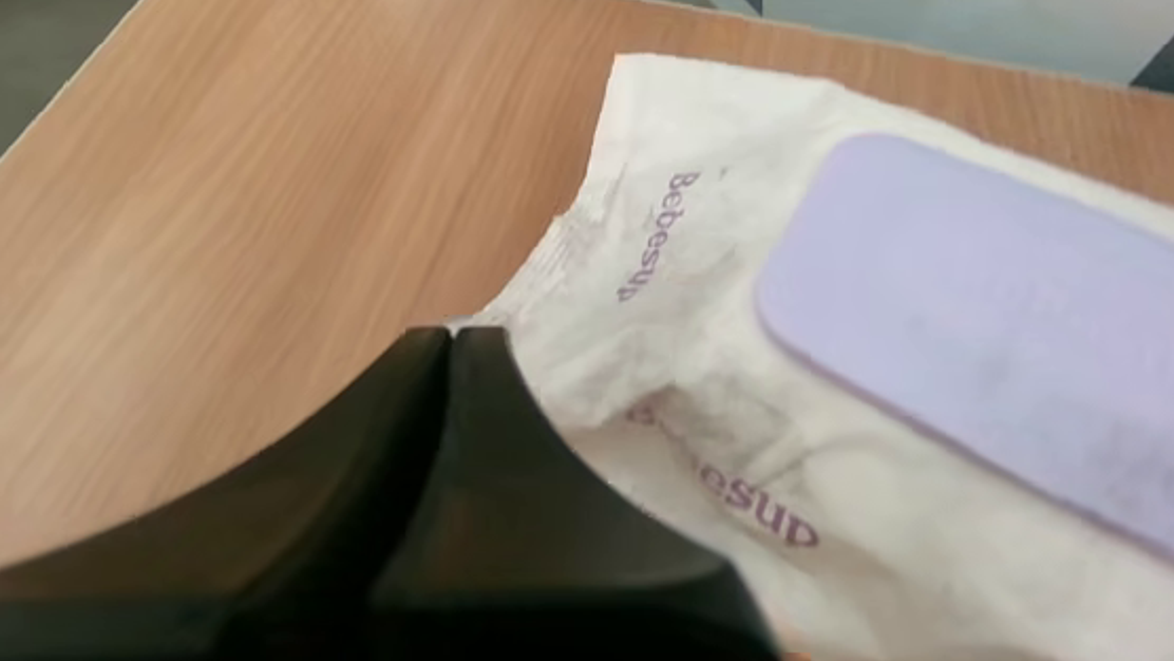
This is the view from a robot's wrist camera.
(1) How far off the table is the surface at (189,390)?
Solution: about 0.000 m
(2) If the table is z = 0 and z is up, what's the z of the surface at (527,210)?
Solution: about 0.000 m
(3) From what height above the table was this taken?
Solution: about 0.218 m
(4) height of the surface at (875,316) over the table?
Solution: about 0.080 m
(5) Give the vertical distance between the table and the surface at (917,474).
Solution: about 0.074 m
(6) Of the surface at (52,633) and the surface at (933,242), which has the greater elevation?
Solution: the surface at (52,633)
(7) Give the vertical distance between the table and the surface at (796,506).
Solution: about 0.058 m
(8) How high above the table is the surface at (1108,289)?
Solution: about 0.077 m
